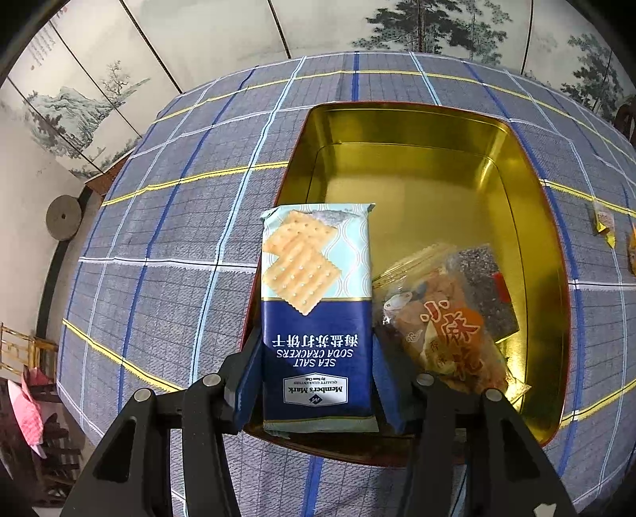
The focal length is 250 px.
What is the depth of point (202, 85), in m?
0.403
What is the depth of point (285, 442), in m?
0.094
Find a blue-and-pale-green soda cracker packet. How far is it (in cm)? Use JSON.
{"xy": [317, 263], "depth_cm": 11.3}
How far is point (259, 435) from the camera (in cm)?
9.5
